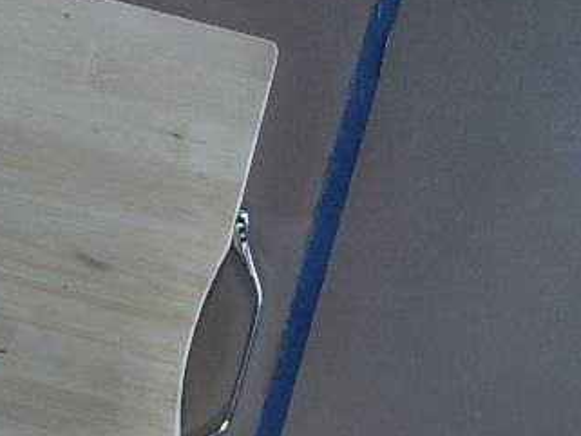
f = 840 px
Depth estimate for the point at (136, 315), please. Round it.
Estimated at 32 cm.
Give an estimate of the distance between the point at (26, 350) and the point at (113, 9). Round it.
Just about 14 cm.
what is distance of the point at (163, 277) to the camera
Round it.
I'd say 32 cm.
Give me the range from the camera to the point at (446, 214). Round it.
It's 34 cm away.
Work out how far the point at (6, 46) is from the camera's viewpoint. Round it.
Roughly 32 cm.
